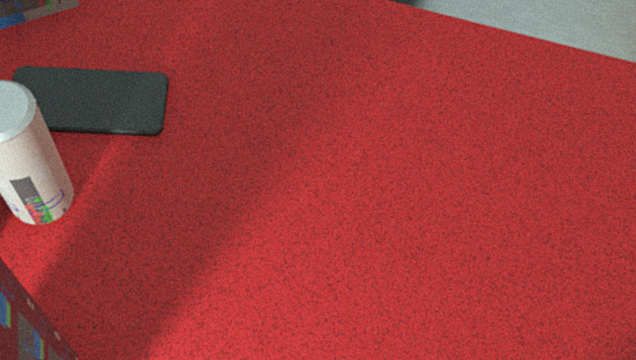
The camera sees the spot at pixel (435, 122) at a depth of 25 inches.
Comparing how far the can near (16, 150) and the spot at pixel (95, 83) are from the camera, the farther is the spot at pixel (95, 83).
By my estimate, the spot at pixel (151, 223) is 21 inches from the camera.
Relative to the camera, the spot at pixel (38, 325) sits at a depth of 15 inches.
Between the spot at pixel (151, 223) and the can near (16, 150), the distance is 6 inches.
